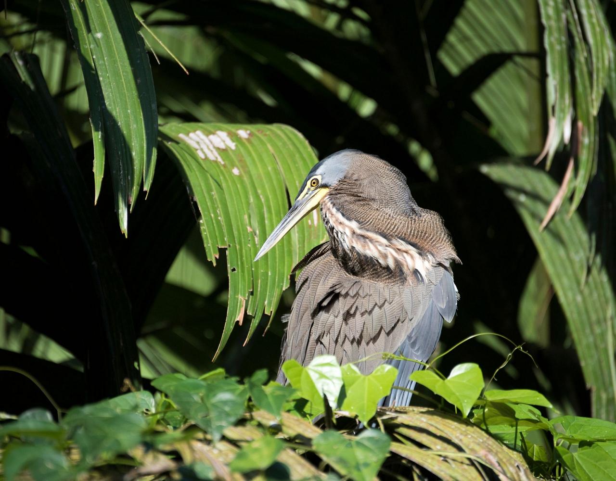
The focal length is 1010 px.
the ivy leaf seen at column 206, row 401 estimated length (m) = 0.1
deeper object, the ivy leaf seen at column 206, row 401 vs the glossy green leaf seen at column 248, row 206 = glossy green leaf
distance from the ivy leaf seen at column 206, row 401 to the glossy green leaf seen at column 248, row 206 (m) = 0.5
